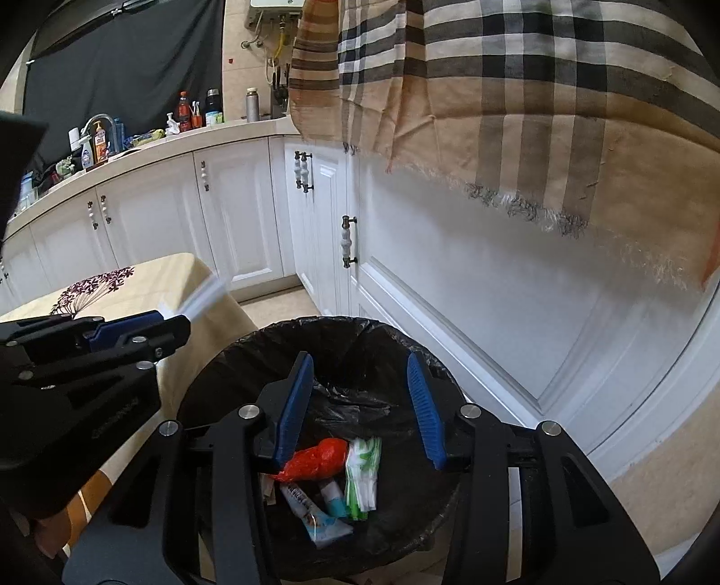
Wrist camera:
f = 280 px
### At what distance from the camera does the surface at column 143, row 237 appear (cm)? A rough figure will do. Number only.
83

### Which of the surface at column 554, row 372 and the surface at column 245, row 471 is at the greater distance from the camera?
surface at column 554, row 372

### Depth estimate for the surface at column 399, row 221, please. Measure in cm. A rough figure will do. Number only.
42

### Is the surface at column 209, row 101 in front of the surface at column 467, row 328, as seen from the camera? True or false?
false

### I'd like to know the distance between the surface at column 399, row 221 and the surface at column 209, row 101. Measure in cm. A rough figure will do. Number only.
146

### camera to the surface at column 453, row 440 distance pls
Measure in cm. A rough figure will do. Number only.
7

